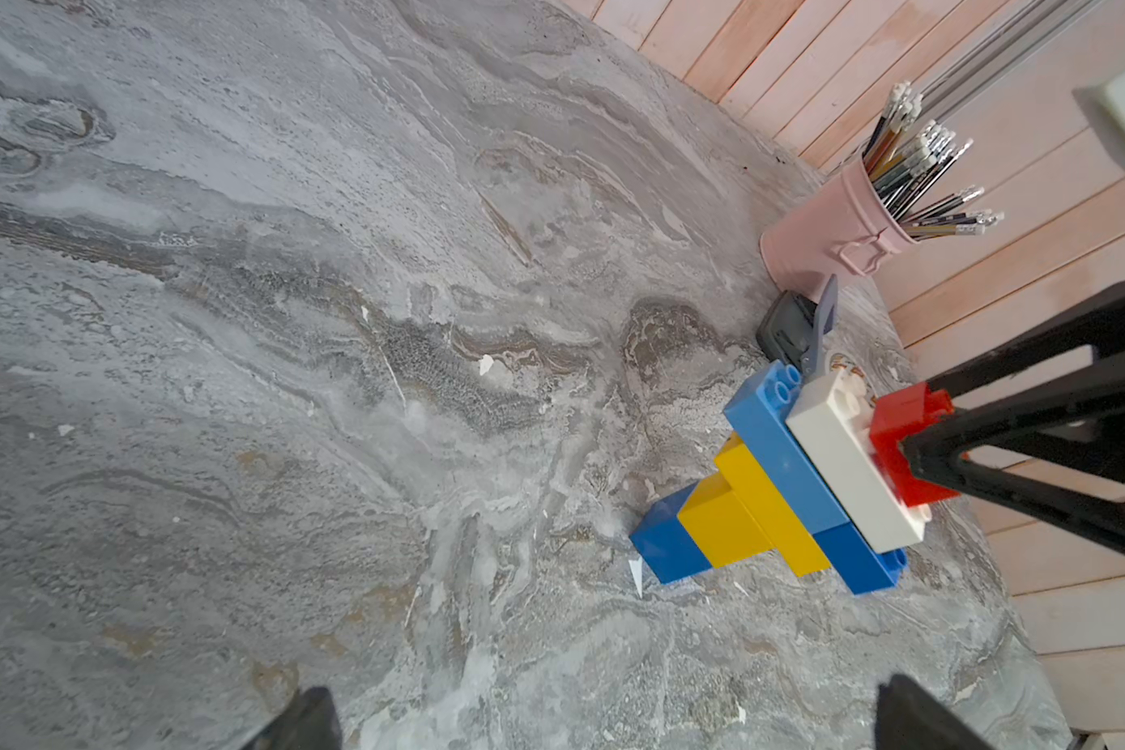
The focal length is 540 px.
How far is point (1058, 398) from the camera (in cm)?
15.5
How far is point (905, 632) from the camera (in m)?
0.425
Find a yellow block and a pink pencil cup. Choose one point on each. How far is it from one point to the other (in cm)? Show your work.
Yellow block: at (743, 471), depth ≈ 23.1 cm
Pink pencil cup: at (841, 232), depth ≈ 48.0 cm
Offset in the image plane ≈ 22.1 cm
Depth offset = 48.0 − 23.1 = 24.9 cm
Distance = √(offset in the image plane² + depth offset²) = √(22.1² + 24.9²) = 33.3 cm
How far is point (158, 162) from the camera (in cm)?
22.2
